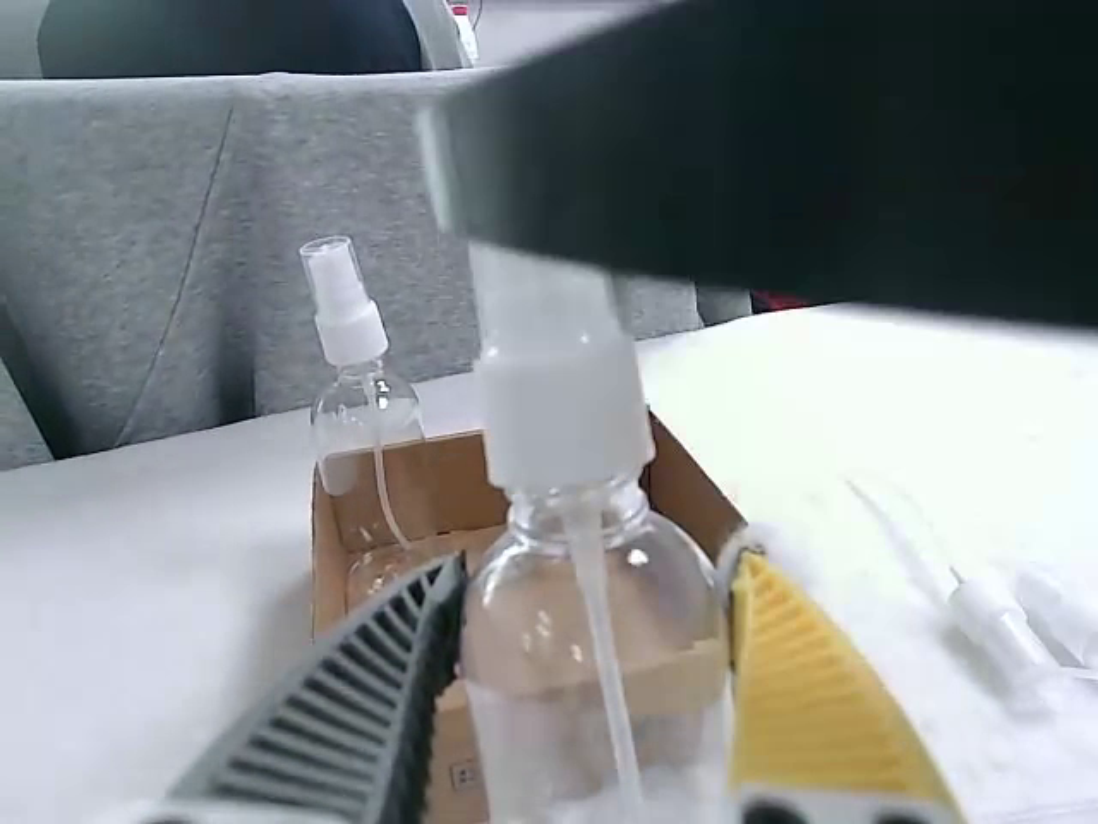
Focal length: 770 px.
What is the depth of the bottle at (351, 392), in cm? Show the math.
Real size ≈ 3.9 cm
Edge pixels: (319, 395), (412, 389)
Size in pixels = √((412 - 319)² + (395 - 389)²) = 93 px
Depth = focal length · real size / size in pixels = 770 · 3.9 / 93 = 32.3 cm
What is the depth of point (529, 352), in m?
0.10
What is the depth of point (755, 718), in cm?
9.0
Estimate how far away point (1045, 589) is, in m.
0.32
